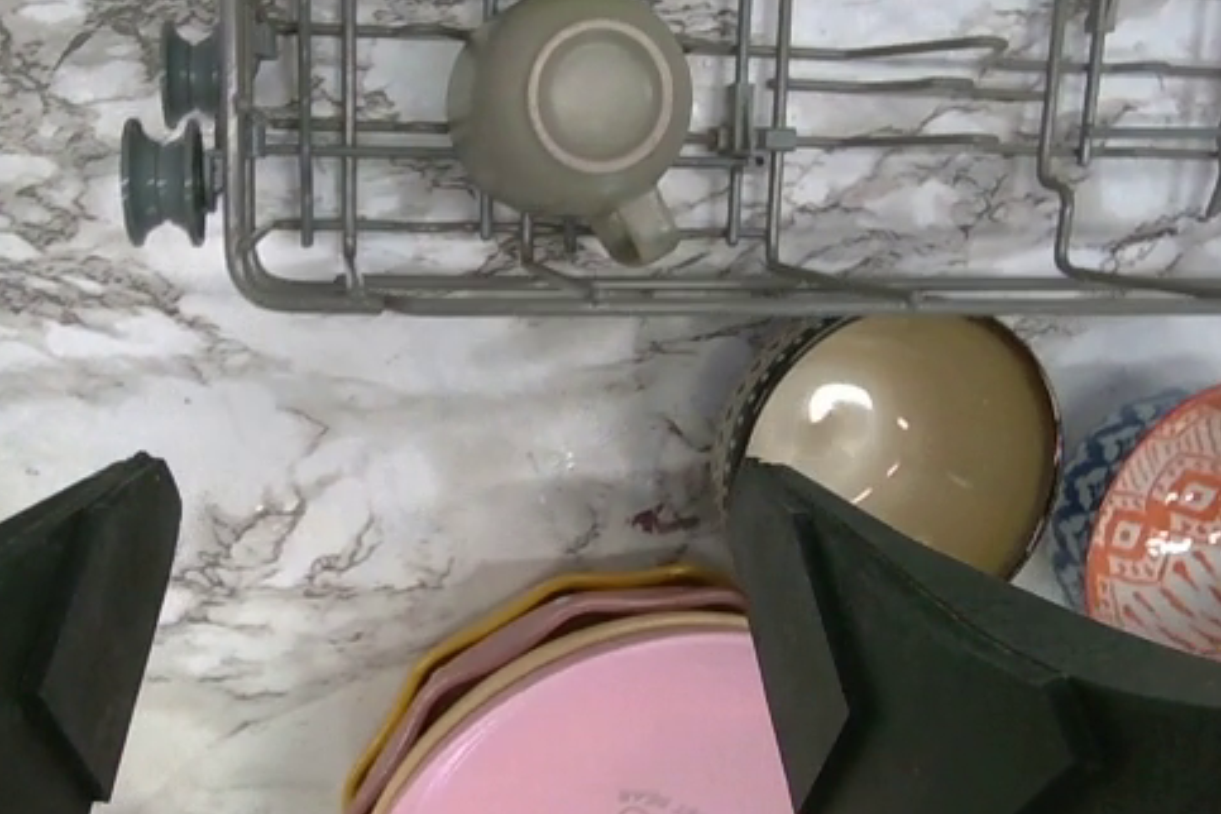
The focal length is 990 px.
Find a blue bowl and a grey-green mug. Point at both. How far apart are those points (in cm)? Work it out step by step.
Blue bowl: at (1098, 456), depth ≈ 33.6 cm
Grey-green mug: at (570, 89), depth ≈ 25.8 cm
Difference across the image ≈ 21.3 cm
Depth difference = 33.6 − 25.8 = 7.8 cm
Distance = √(difference across the image² + depth difference²) = √(21.3² + 7.8²) = 22.7 cm
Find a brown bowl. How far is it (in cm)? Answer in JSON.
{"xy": [923, 418], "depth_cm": 34.6}
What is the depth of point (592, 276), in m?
0.335
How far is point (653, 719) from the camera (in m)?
0.314
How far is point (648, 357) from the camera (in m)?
0.345
